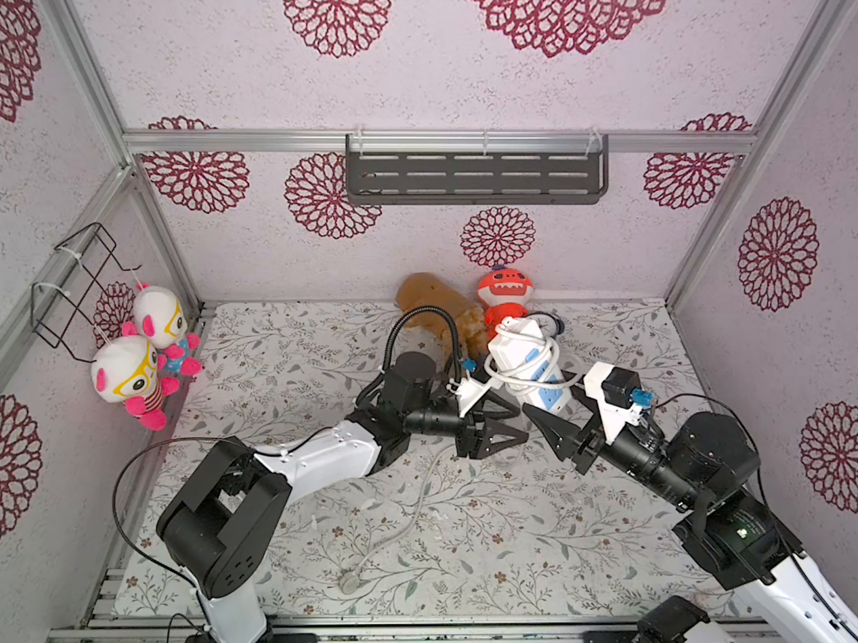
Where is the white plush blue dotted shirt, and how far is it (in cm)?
(160, 321), 94.4 cm
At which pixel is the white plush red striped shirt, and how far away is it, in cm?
(126, 370), 86.4 cm
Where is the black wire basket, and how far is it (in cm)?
(87, 256), 82.0 cm
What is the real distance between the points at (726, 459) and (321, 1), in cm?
84.1
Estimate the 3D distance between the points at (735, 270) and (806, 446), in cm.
37.9
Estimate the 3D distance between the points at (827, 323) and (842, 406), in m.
0.136
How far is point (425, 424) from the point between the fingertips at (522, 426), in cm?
15.3
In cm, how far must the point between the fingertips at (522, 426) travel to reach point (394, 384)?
22.5
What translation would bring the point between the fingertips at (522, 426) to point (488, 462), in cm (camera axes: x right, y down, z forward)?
-2.0, 10.1, 20.5
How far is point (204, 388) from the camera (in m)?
1.086
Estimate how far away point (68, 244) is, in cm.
80.4
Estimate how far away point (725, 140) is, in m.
0.955
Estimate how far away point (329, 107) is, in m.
0.917
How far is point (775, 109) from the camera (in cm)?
89.4
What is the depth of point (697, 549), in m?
0.503
